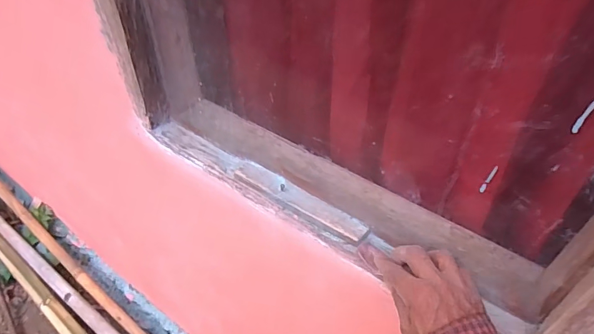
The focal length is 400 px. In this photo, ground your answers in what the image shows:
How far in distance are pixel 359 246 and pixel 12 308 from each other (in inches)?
59.84

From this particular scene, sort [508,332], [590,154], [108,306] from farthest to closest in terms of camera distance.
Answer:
[108,306], [508,332], [590,154]

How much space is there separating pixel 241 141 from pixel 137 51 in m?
0.174

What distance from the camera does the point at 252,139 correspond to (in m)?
0.561

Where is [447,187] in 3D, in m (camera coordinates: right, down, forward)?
(0.175, 0.024, 0.467)

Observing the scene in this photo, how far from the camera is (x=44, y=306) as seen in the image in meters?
1.317

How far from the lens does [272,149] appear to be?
546 millimetres

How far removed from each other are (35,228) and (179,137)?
125.0cm

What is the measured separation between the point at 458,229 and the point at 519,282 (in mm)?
81

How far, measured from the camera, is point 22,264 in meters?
1.435

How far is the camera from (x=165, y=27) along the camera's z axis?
507 millimetres

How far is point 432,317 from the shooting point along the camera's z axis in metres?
0.342

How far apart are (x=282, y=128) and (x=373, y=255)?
30.4cm

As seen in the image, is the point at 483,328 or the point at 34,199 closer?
the point at 483,328

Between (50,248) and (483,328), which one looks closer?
(483,328)

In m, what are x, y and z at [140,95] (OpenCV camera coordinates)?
(-0.213, -0.098, 0.547)

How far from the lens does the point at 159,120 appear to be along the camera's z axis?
58.3 centimetres

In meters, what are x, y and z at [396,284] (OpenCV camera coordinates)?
(0.094, 0.111, 0.378)

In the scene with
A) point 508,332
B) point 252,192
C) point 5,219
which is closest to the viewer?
point 508,332

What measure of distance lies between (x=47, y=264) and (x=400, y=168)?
141.2 centimetres

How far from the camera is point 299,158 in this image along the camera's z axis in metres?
0.535

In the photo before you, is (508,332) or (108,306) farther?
(108,306)

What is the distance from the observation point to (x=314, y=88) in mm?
636
